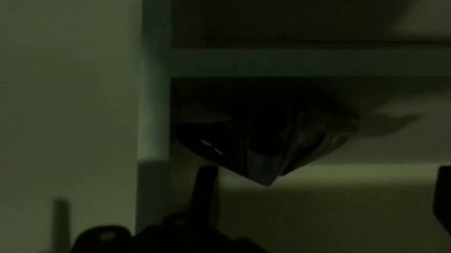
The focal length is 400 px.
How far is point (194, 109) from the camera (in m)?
0.216
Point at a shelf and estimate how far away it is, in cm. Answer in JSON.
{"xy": [394, 62], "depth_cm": 17.8}
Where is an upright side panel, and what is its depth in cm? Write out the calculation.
Pixel: (154, 91)
Opposite edges: (139, 78), (170, 78)
Span in the image = 170 - 139 = 31 px
Real span ≈ 1.3 cm
Depth = focal length * real span / span in the image = 400 * 1.3 / 31 = 16.8 cm
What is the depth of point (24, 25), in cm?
56.6
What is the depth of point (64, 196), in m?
0.544
